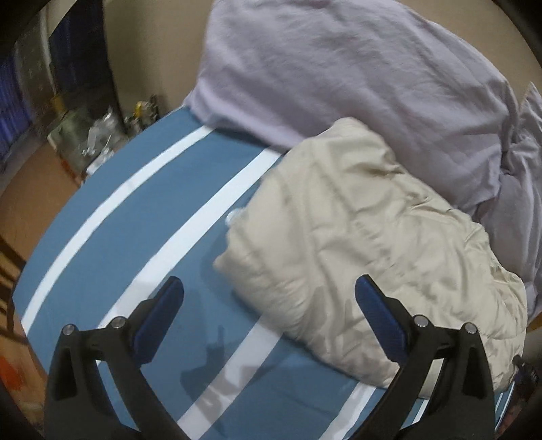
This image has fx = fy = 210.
viewer distance to the blue sheet @ (x=142, y=217) (mm) = 230
Distance (the spot at pixel (x=280, y=343), the blue sheet @ (x=142, y=217)) (mm) = 219
straight-line distance the spot at pixel (x=264, y=79) to the spot at pixel (x=252, y=88) (mm) = 27
depth to the spot at pixel (x=327, y=89) (mm) = 231
the spot at pixel (x=351, y=381) vs the spot at pixel (x=293, y=80) nearer camera = spot at pixel (x=351, y=381)
camera-to-spot at pixel (x=264, y=79) distance (mm) = 255
the spot at pixel (x=280, y=343) range from camera (mm) = 178
distance between the spot at pixel (x=327, y=89) and the spot at pixel (x=220, y=217) (mm) = 220
